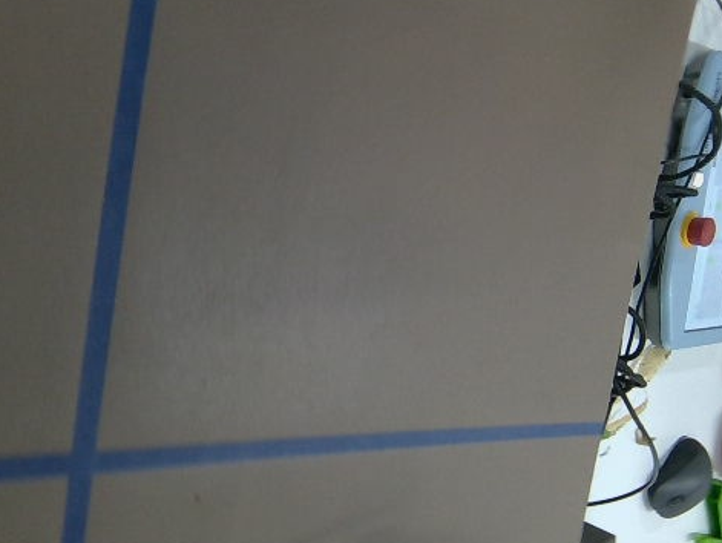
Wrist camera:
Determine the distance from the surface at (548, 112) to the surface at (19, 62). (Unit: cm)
I'd say 30 cm.
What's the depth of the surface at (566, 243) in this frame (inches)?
Close to 19 in.
